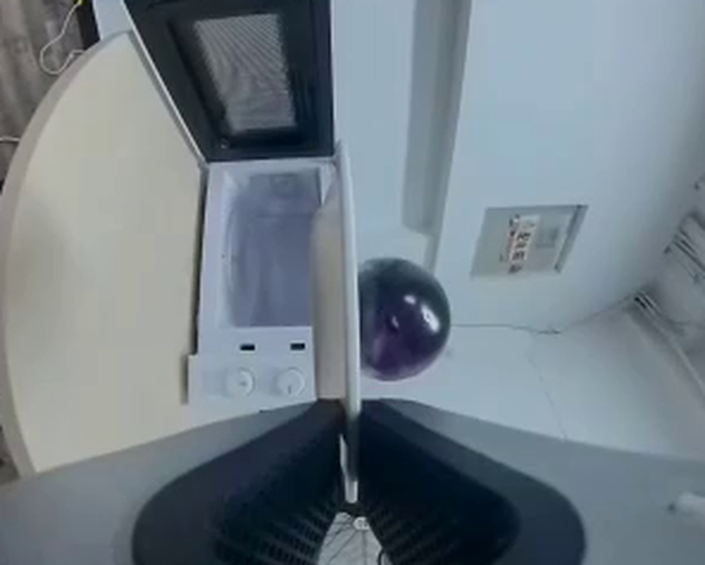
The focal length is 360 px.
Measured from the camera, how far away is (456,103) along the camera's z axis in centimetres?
121.4

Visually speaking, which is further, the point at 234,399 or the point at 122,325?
the point at 234,399

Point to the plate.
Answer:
[351, 339]

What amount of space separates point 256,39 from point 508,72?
3.636 ft

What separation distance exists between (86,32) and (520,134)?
180.2cm

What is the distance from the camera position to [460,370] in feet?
6.722

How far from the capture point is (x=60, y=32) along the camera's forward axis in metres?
0.887

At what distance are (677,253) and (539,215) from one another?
1.126 m

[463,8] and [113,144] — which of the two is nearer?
[113,144]

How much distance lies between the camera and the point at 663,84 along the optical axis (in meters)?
1.113

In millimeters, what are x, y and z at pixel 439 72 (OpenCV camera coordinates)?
(344, -808, 1226)

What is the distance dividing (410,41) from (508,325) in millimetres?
1756

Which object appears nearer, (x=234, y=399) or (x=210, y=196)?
(x=234, y=399)

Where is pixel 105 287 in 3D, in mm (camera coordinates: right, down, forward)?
(-261, 12, 339)

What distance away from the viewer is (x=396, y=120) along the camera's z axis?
4.496 feet

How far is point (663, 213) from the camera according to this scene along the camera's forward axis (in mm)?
1640

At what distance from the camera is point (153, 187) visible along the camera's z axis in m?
0.440

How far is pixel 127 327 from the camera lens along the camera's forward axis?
0.382 metres
